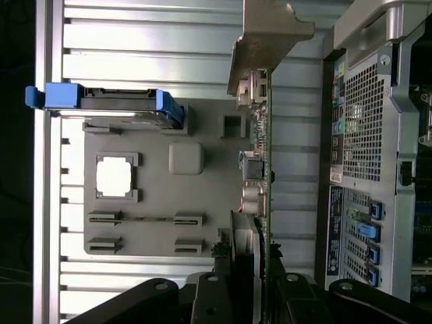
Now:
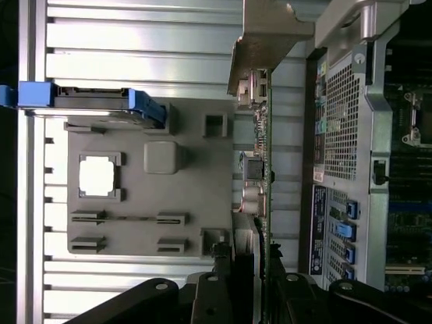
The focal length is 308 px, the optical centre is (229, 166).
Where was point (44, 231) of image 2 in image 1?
[61, 232]
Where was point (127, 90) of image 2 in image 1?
[154, 91]
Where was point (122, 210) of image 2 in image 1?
[138, 211]
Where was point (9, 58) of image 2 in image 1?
[15, 59]
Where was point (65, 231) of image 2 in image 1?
[81, 232]
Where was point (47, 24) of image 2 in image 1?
[64, 25]
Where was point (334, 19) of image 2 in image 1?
[356, 21]
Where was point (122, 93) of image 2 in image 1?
[149, 94]
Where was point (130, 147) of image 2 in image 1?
[147, 148]
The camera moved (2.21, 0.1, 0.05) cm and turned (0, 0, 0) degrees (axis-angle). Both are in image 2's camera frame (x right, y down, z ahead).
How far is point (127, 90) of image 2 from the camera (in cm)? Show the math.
In image 1: (154, 91)
Lens distortion: small
With the camera's turn undone = (154, 91) rotated by (0, 0, 0) degrees = (154, 91)
Shift in x = 154 − 127 = 27 px
Pixels from centre = 154 − 229 = -75 px
Depth = (focal length × move right − pixels from centre × move ahead) / shift = (308 × 2.21 − (-75) × 0.05) / 27 = (680.68 − (-3.75)) / 27 = 684.43 / 27 = 25.3 cm
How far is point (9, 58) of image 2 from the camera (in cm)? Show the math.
In image 1: (15, 59)
Lens distortion: small
With the camera's turn undone = (15, 59) rotated by (0, 0, 0) degrees = (15, 59)
Shift in x = 15 − 9 = 6 px, too small to triangulate
Depth by eye ≈ 124.1 cm
